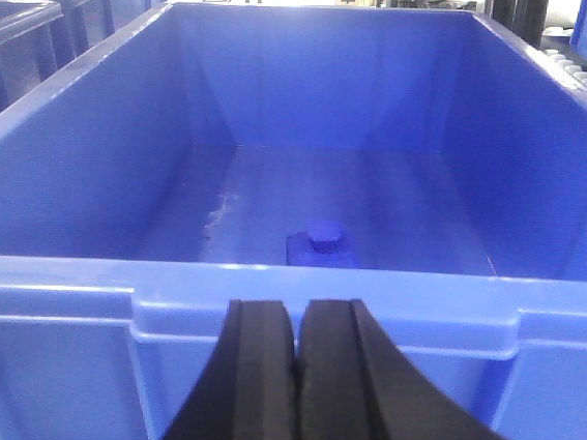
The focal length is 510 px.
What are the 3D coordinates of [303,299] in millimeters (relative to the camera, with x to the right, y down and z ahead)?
(3, 26, 168)

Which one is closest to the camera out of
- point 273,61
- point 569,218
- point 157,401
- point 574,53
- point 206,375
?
point 206,375

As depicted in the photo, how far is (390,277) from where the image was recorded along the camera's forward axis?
0.175m

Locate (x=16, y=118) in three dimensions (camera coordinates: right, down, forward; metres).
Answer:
(-0.150, -0.055, 0.277)

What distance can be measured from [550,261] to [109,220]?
1.024ft

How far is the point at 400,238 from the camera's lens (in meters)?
0.461

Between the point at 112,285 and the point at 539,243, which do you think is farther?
the point at 539,243

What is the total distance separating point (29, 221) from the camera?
281 millimetres

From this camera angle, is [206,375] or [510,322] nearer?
[206,375]

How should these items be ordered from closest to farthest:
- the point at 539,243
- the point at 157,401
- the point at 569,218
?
the point at 157,401 < the point at 569,218 < the point at 539,243

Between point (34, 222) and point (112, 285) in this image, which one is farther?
point (34, 222)

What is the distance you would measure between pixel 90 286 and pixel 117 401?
0.059 meters

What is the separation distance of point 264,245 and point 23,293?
28.6cm

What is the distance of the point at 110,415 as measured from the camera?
20.9cm

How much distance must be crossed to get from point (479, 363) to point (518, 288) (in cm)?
2.9

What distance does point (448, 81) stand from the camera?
0.553m

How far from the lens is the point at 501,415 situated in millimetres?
188

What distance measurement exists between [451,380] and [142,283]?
0.110 metres

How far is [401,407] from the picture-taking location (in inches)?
2.94

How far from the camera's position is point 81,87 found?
33.9 cm

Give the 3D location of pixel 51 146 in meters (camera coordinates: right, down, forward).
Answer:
(-0.143, -0.044, 0.302)

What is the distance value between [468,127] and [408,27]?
12.6 centimetres

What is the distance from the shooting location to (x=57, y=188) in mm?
309
